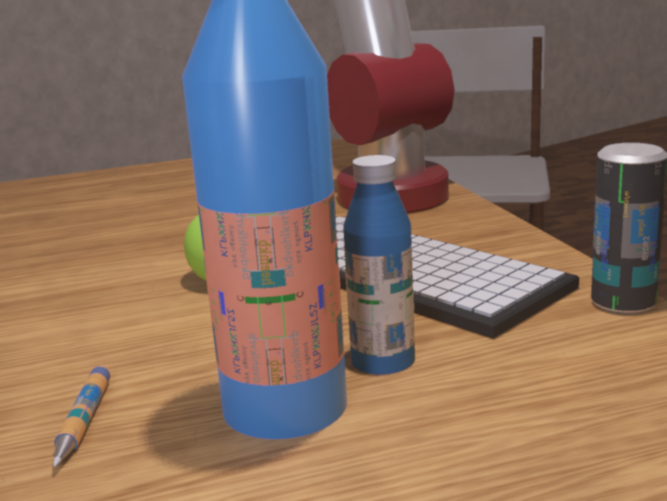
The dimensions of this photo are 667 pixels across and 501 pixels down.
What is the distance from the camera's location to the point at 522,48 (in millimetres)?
2495

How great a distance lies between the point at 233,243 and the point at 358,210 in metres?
0.118

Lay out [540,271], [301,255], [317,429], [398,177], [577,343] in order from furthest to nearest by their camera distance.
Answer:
[398,177]
[540,271]
[577,343]
[317,429]
[301,255]

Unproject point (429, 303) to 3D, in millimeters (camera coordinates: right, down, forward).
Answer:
(81, 45, 709)

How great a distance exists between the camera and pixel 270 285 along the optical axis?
515mm

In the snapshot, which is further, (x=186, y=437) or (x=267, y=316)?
(x=186, y=437)

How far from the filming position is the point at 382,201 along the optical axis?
590 millimetres

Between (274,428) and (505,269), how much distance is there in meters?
0.304

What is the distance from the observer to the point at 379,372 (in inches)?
24.65

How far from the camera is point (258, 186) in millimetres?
494

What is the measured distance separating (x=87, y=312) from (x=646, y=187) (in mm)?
494

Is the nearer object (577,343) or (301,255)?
(301,255)

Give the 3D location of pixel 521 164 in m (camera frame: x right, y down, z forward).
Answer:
(0.563, -0.259, 2.523)

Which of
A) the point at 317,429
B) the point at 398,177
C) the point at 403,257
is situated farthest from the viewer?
the point at 398,177

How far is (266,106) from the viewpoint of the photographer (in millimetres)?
479

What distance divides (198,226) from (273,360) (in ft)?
0.923

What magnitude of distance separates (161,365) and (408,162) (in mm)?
449

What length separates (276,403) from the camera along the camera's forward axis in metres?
0.544

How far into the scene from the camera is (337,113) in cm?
100.4

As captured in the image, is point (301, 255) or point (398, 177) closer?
point (301, 255)

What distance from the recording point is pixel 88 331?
73.2 cm

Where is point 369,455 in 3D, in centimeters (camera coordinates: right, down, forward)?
(2.3, 12.8, 52.9)

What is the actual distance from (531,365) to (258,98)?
29.6 centimetres
